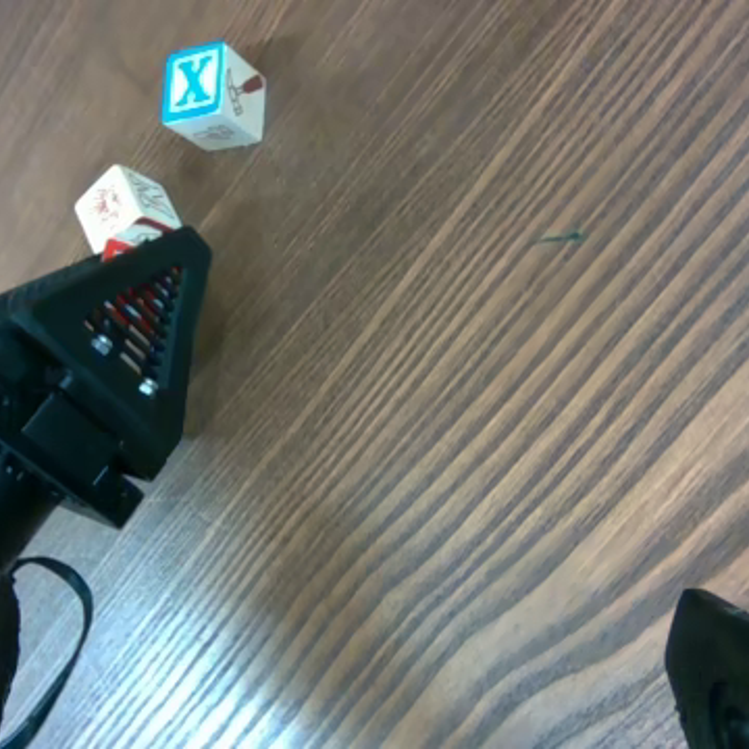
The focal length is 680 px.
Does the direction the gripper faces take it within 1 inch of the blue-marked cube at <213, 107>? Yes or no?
No.
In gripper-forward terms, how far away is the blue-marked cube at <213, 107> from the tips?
Approximately 207 millimeters.
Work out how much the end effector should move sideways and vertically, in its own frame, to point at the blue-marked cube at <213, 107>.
Left 52 millimeters; up 57 millimeters.
